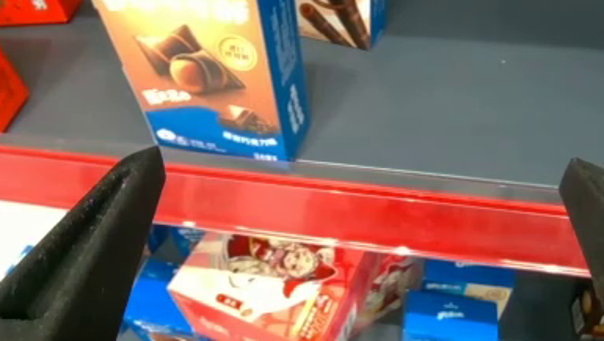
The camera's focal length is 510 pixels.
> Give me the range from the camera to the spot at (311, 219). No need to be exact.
29cm
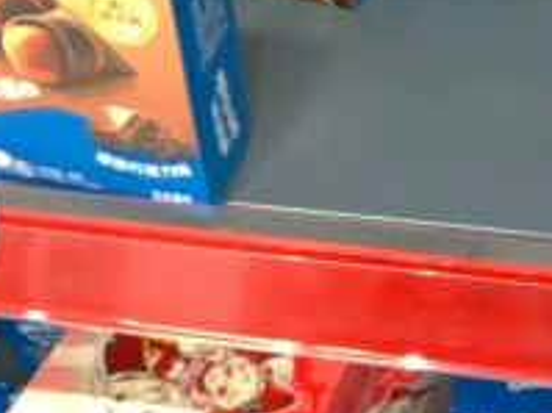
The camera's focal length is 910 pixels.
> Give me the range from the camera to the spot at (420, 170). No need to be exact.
30cm
